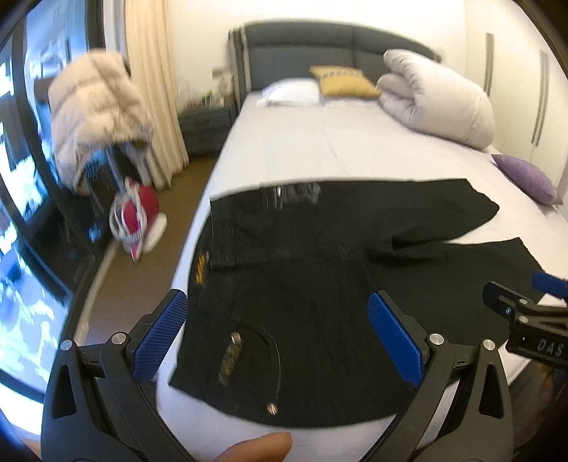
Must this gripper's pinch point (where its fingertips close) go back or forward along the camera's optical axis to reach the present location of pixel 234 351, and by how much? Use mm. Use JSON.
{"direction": "forward", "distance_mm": 78}

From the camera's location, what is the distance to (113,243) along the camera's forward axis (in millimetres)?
1186

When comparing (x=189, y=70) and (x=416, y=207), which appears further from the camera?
(x=189, y=70)

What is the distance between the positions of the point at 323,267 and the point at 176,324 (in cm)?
24.9

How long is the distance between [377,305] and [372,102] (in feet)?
5.185

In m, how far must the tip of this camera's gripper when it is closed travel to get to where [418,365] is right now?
0.092

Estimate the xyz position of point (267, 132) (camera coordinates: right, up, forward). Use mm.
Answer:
(-44, 378, 801)

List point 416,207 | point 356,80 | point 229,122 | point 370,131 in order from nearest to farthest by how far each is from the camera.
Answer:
point 416,207, point 370,131, point 356,80, point 229,122

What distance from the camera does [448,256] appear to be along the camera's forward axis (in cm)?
30.6

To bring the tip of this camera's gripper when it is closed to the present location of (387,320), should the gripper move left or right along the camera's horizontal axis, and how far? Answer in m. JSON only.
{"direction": "right", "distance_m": 0.049}

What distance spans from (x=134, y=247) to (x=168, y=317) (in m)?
1.283

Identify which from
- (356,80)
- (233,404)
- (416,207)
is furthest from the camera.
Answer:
(356,80)

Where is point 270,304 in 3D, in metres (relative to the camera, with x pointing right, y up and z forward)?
(-0.011, -0.096, 0.267)

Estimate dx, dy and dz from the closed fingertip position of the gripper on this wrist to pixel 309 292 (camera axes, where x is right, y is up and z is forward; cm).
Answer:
(4.2, -5.0, 15.1)

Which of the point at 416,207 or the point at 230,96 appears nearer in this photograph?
the point at 416,207

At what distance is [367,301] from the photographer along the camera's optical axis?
26.5 centimetres

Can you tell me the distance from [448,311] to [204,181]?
1.700 m

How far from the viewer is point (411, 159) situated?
0.610 m

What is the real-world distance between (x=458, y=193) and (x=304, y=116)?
2.666 feet

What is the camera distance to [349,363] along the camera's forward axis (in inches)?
8.03

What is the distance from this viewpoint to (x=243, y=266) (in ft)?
1.037

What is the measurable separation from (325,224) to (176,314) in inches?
12.60

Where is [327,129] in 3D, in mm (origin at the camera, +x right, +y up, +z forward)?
(199, 409, 819)

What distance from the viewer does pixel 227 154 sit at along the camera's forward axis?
659 millimetres

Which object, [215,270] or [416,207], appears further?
[416,207]

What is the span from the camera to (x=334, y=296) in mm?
274

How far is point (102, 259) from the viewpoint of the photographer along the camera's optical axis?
1051mm
